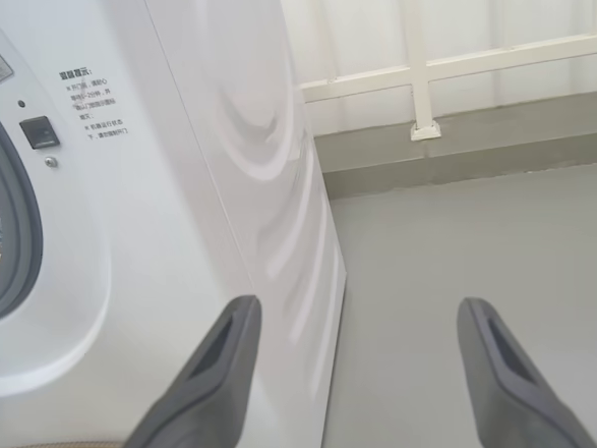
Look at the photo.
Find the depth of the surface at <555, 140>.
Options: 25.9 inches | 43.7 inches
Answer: 43.7 inches
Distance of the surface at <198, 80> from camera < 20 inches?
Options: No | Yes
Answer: Yes
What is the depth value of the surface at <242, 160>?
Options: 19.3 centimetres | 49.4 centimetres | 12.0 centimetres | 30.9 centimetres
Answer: 49.4 centimetres
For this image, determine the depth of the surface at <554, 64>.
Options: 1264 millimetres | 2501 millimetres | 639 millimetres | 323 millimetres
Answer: 1264 millimetres
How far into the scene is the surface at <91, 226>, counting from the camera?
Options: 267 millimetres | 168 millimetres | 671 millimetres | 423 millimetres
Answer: 423 millimetres
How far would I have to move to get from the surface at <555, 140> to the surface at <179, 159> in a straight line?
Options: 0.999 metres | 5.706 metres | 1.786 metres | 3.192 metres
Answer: 0.999 metres
